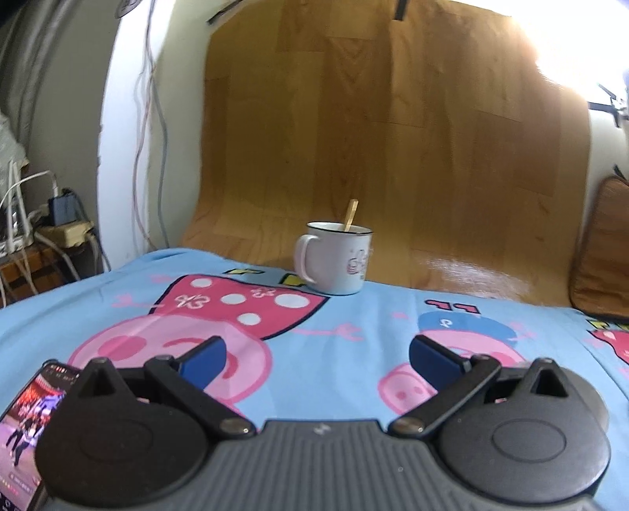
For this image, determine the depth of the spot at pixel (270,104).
About 460 mm

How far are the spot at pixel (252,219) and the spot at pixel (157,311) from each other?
About 285 mm

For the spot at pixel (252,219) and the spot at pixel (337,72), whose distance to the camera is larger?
The spot at pixel (252,219)

